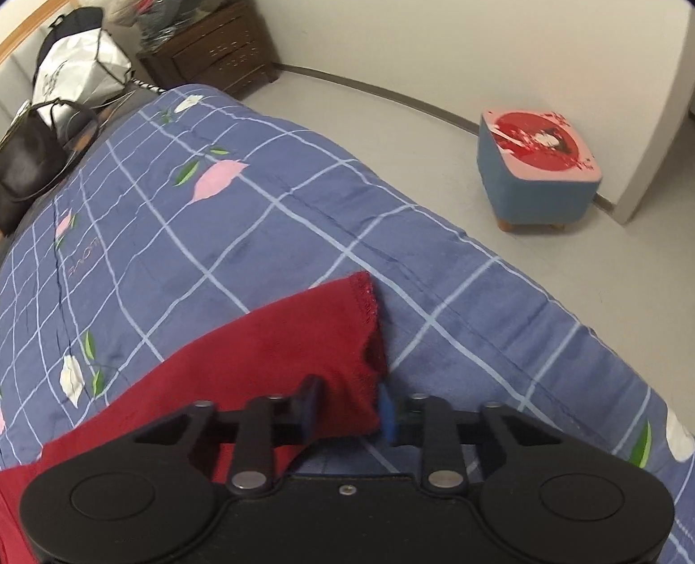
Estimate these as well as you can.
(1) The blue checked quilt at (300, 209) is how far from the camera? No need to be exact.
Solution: Roughly 0.21 m.
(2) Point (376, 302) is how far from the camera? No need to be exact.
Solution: Roughly 0.17 m.
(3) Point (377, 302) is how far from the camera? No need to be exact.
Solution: Roughly 0.17 m.
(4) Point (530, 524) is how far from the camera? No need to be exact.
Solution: Roughly 0.04 m.
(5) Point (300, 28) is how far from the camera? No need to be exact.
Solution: Roughly 1.18 m.
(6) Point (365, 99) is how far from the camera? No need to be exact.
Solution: Roughly 1.25 m.
